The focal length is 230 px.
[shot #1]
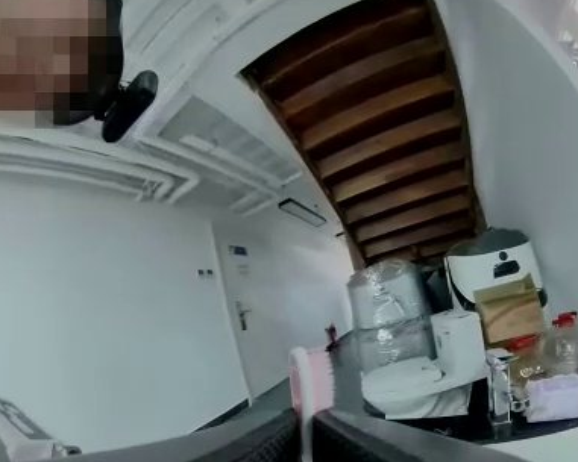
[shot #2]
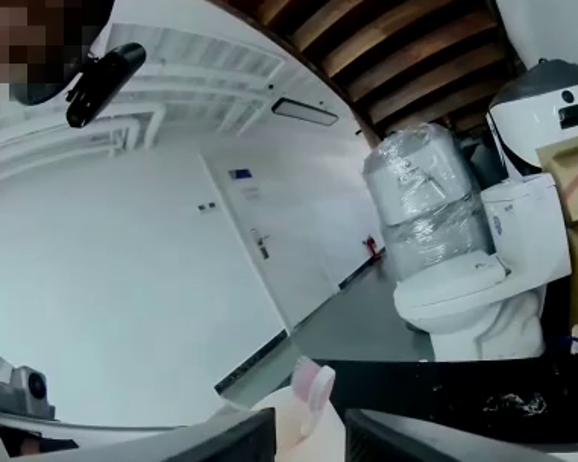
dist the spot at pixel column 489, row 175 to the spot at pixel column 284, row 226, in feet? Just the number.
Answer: 6.8
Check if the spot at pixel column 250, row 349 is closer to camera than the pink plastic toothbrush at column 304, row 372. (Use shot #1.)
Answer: No
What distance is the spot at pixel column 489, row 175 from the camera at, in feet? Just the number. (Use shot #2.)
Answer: 4.4
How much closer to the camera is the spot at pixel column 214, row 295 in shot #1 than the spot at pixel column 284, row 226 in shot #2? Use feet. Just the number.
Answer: 1.5
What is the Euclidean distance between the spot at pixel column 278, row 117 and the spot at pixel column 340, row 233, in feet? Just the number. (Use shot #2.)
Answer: 6.5
